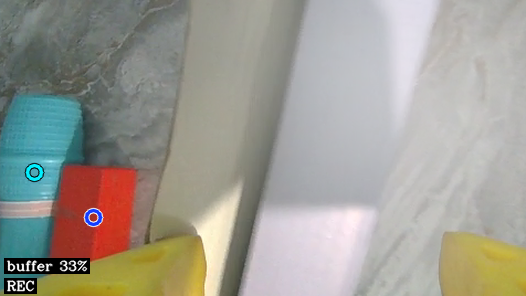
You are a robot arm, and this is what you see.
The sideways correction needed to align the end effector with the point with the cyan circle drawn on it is 15.8 cm to the left.
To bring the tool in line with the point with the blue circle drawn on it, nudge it left.
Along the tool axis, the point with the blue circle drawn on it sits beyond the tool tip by 11.3 cm.
